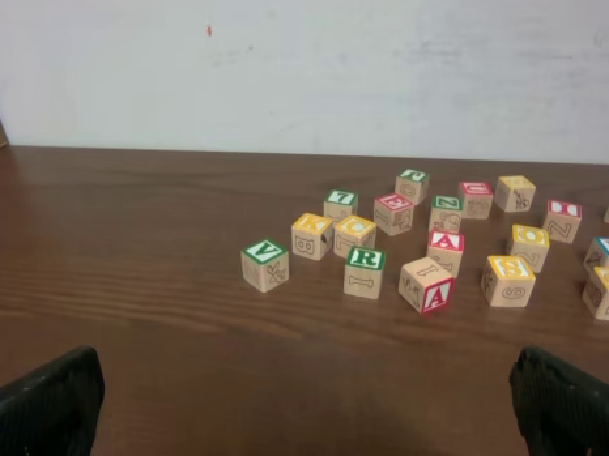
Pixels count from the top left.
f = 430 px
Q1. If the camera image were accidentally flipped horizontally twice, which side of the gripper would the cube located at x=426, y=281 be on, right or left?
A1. Right

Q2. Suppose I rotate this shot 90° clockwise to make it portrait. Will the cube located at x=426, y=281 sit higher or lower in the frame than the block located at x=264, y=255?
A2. Lower

